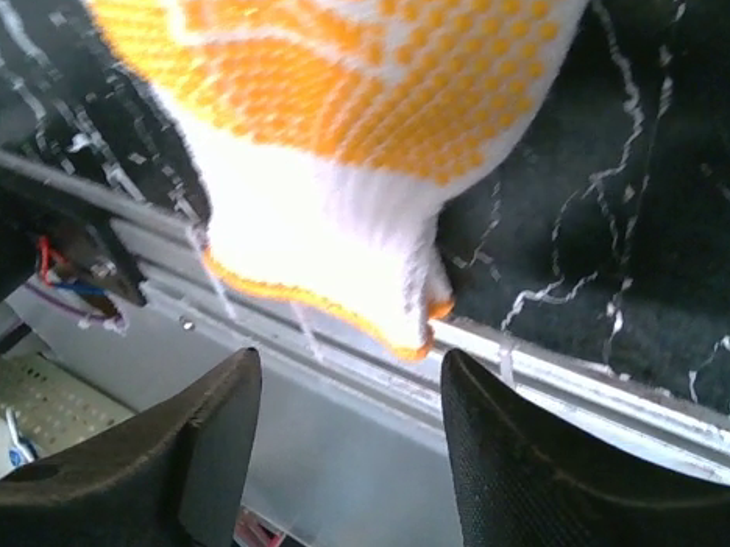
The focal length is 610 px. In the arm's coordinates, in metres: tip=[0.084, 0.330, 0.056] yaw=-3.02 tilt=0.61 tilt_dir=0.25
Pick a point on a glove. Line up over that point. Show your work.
Glove: pixel (351, 58)
Going straight down, the gripper lands at: (396, 306)
Gap right in the image ≈ -0.014 m
Gap up in the image ≈ 0.067 m
Image right, in the arm's axes = (cos(yaw), sin(yaw)) = (cos(-3.02), sin(-3.02)) = (-0.993, -0.121)
Image up, in the arm's axes = (-sin(yaw), cos(yaw)) = (0.121, -0.993)
Move = gap right × image right + gap up × image up = -0.014 × (-0.993, -0.121) + 0.067 × (0.121, -0.993) = (0.022, -0.065) m
Goal = tip + move = (0.084, 0.330) + (0.022, -0.065) = (0.106, 0.265) m
Length of the move = √(0.022² + (-0.065)²) = 0.069 m
Lined up already (within 0.02 m)? 0.069 ≥ 0.02, so no
